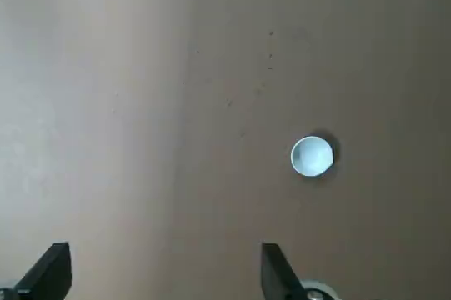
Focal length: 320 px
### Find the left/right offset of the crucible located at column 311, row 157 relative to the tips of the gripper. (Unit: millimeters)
right by 214 mm

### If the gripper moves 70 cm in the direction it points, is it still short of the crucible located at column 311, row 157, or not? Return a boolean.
false

